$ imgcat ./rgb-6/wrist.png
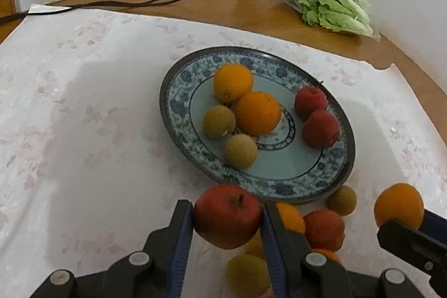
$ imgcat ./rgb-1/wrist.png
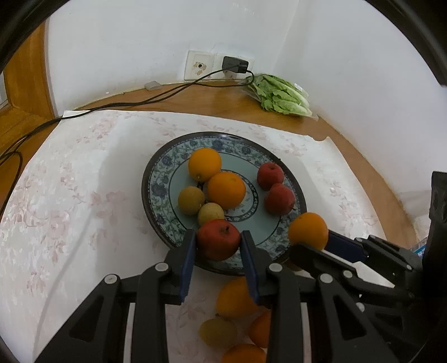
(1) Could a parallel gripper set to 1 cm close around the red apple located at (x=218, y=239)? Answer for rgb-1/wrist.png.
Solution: no
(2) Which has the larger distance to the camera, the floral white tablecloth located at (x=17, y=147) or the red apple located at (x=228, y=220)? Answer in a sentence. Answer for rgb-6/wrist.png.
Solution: The floral white tablecloth is further away.
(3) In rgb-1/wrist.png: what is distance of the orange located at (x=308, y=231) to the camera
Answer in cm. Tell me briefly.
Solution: 11 cm, roughly.
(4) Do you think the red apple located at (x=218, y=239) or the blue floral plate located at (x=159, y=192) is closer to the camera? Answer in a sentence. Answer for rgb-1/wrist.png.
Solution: The nearer one is the red apple.
